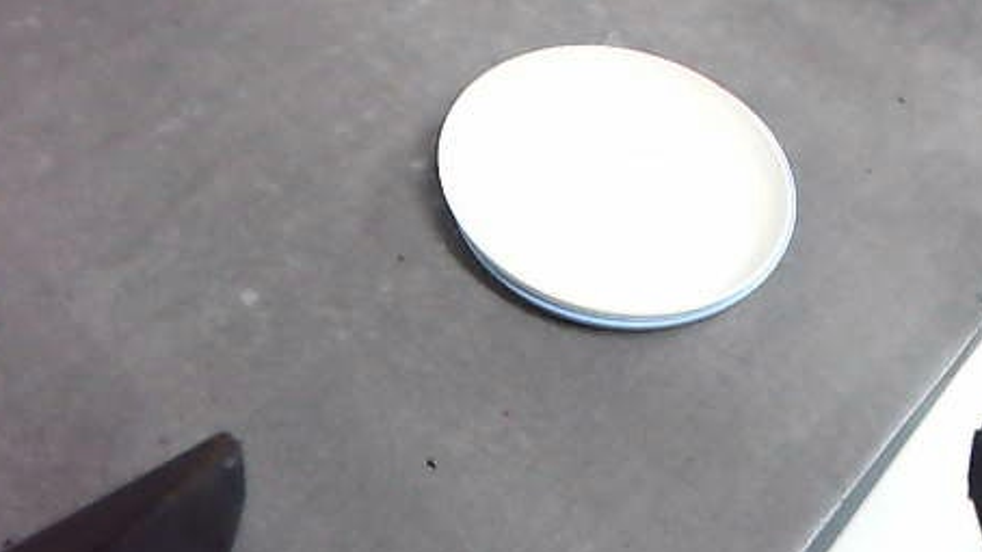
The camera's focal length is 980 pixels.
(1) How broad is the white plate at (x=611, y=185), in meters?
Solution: 0.204 m.
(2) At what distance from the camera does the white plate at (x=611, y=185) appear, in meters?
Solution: 0.580 m.
